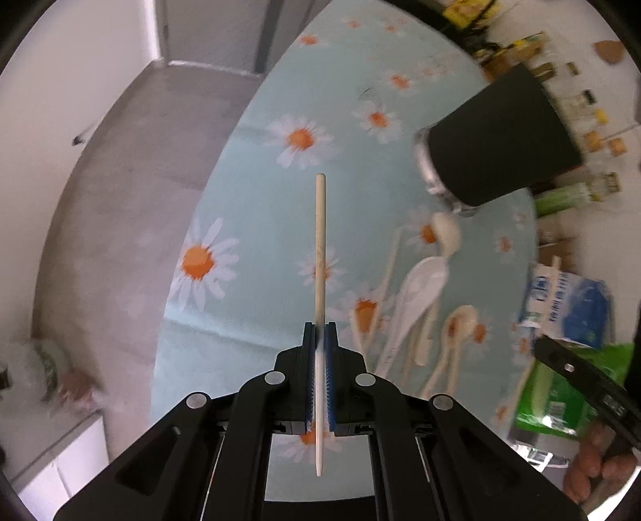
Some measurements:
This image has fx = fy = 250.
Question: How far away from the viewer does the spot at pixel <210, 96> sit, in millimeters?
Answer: ~1088 mm.

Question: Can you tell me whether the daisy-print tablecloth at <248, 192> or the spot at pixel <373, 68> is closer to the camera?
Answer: The daisy-print tablecloth at <248, 192>.

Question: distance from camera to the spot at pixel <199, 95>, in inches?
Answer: ~42.1 in.

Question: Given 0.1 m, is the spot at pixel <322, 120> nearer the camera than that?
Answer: No.

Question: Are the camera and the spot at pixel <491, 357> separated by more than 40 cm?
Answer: No.

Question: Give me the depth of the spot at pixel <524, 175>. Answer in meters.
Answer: ~0.163 m.

